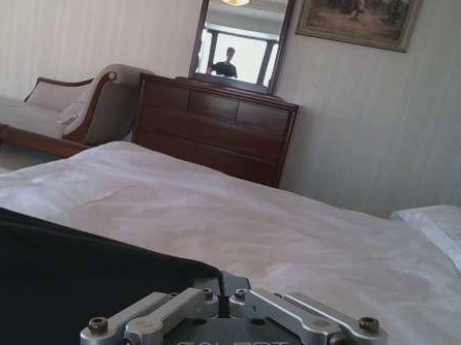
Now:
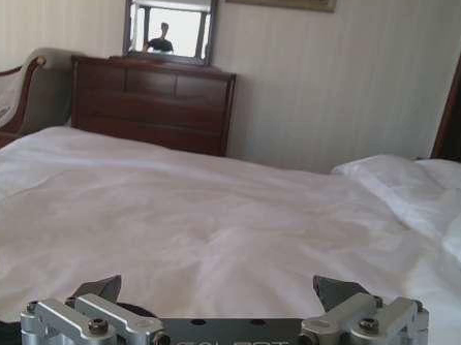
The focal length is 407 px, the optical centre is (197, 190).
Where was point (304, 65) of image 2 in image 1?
[369, 103]
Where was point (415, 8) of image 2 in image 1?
out of view
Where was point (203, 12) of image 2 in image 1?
[269, 41]
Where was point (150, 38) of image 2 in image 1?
[215, 62]
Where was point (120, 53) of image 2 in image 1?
[186, 74]
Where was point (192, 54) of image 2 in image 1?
[255, 81]
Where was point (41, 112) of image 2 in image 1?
[106, 123]
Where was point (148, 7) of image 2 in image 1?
[216, 32]
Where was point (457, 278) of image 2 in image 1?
out of view
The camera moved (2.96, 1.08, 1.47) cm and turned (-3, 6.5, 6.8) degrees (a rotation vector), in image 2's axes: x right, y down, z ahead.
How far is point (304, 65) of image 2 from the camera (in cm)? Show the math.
In image 1: (369, 103)
Lens distortion: small
Corrected for the turn = (369, 103) rotated by (3, -6.5, -6.8) degrees = (307, 68)
Parallax in x = 307 − 304 = 3 px, too small to triangulate
Estimated depth ≈ 302.6 cm
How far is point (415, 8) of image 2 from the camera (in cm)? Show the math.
In image 1: out of view, so can't triangulate
Estimated depth ≈ 281.4 cm
